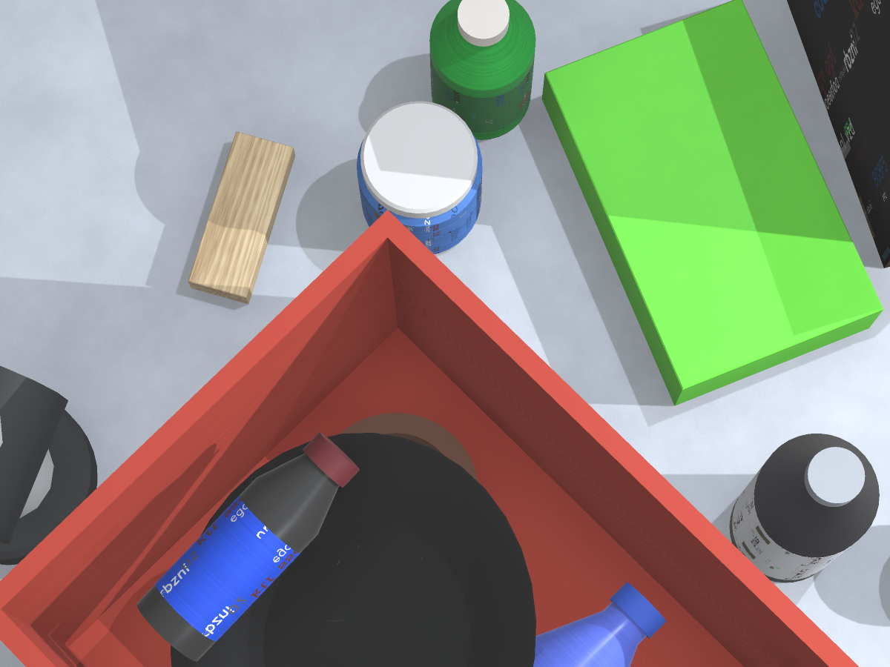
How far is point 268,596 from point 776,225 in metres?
0.38

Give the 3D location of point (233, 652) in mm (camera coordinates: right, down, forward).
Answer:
(-117, 176, 1301)

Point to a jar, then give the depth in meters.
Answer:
(422, 173), 1.384 meters

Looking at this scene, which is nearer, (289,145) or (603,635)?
(603,635)

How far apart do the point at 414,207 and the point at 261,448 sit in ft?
0.57

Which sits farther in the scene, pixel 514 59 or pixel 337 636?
pixel 514 59

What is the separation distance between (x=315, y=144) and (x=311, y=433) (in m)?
0.19

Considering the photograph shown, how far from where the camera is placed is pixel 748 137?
1.43 metres

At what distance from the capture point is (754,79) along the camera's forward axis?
1.44 m

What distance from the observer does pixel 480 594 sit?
49.02 inches

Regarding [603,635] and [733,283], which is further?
[733,283]

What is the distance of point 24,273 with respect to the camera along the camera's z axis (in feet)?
4.83

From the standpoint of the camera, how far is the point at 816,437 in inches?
51.01

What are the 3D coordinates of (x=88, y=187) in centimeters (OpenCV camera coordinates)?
(-22.5, -9.2, 148.3)

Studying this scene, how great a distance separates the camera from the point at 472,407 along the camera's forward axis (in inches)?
57.01

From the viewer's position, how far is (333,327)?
1.31 m

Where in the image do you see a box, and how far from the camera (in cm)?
(709, 201), 142.4 cm

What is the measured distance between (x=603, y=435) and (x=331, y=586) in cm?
18.0

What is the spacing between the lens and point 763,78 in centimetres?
144.1
